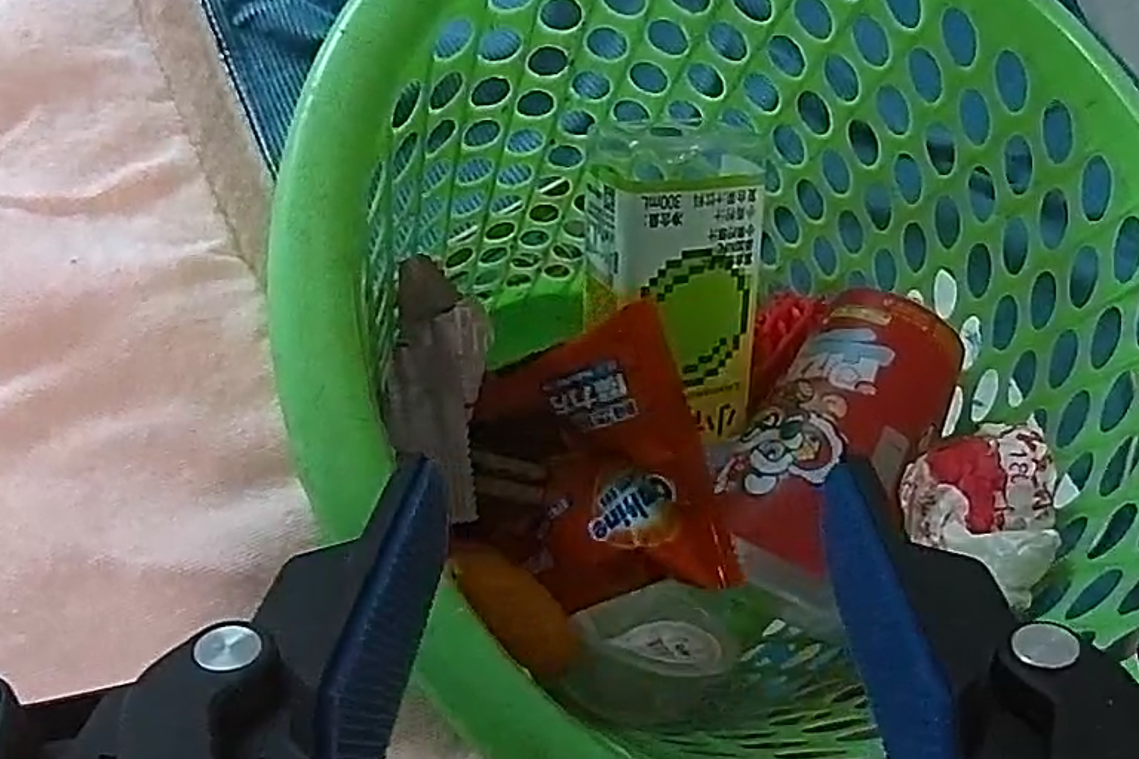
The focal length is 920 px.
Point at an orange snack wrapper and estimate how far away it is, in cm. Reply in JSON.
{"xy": [620, 451], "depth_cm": 26.7}
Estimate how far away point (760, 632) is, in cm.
25.7
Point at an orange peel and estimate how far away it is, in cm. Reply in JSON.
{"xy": [512, 607], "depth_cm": 24.8}
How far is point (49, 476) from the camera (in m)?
0.135
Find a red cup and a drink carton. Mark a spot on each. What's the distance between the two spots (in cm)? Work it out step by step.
Red cup: pixel (837, 406), depth ~ 29.2 cm
Drink carton: pixel (688, 274), depth ~ 29.9 cm
Offset in the image plane ~ 6.5 cm
Depth offset = 29.9 - 29.2 = 0.7 cm
Distance = sqrt(offset in the image plane**2 + depth offset**2) = sqrt(6.5**2 + 0.7**2) = 6.5 cm
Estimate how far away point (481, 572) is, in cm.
25.3
